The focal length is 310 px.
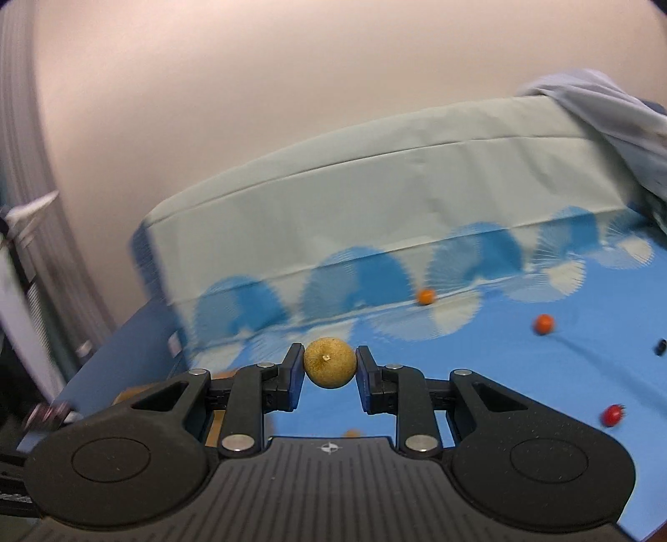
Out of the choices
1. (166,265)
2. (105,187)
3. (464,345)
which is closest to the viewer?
(464,345)

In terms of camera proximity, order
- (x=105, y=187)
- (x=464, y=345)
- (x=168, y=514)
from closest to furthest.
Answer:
(x=168, y=514) < (x=464, y=345) < (x=105, y=187)

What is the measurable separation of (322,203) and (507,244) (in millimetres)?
447

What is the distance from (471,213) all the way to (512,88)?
1.487 feet

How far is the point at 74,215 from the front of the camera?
0.88 meters

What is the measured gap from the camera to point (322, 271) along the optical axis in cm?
70.8

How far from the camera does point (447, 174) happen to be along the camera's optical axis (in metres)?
0.64

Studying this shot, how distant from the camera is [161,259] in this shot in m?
0.74

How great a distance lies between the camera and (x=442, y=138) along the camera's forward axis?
0.63 meters

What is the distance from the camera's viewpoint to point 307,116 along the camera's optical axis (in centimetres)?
74.3

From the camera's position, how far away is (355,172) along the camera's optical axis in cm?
66.2

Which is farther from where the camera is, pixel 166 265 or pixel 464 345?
pixel 166 265

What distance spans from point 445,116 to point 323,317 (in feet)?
1.84

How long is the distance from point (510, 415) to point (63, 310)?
1.12 metres

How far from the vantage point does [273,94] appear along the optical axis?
2.368 feet

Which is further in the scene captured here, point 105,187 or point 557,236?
point 105,187

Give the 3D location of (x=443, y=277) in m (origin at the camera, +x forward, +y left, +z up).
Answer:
(0.693, -0.261, 0.005)

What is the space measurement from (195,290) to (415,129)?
0.66 metres

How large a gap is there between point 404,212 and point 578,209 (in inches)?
19.10

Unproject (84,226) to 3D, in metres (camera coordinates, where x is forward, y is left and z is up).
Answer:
(0.894, 0.932, 0.201)

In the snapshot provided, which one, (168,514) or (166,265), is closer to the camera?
(168,514)

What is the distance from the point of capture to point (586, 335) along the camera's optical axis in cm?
43.2

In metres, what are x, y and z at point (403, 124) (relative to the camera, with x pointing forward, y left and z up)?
(0.635, -0.164, 0.352)
